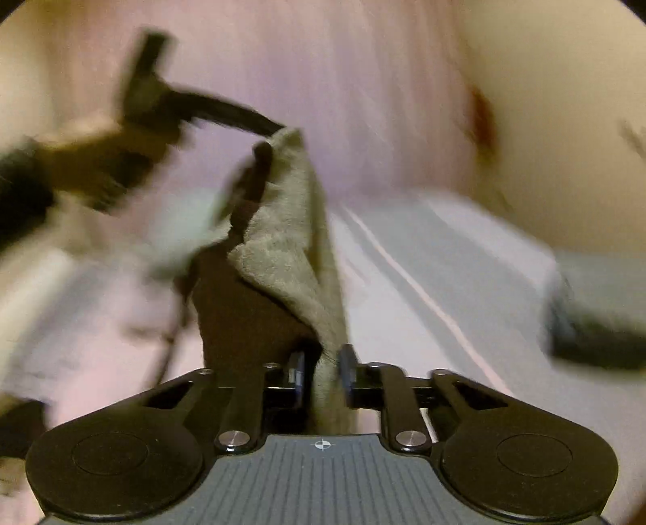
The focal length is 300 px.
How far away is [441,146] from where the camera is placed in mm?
1542

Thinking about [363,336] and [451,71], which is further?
[451,71]

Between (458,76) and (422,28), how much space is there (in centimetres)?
35.4

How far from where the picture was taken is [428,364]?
1.803 feet

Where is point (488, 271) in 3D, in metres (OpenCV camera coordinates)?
(0.520, 0.011, 0.771)

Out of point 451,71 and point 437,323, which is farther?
point 451,71

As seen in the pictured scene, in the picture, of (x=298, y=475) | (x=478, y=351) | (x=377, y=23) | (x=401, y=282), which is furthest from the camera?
(x=377, y=23)

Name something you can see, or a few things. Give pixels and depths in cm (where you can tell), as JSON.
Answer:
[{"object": "bed", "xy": [464, 275], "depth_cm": 78.2}, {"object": "fuzzy beige towel", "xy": [291, 242]}]

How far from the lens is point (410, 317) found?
26.86 inches

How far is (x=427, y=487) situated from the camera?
1.58 inches

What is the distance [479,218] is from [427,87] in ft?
2.826

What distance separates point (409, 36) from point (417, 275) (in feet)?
4.492

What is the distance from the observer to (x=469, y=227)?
102.9 centimetres

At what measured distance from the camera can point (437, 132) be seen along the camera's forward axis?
1.498m

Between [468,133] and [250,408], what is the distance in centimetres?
192.4

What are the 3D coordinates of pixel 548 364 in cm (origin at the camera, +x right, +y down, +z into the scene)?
(49.0, 20.0, 44.9)

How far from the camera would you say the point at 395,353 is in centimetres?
59.5

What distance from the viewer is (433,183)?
164.7 cm
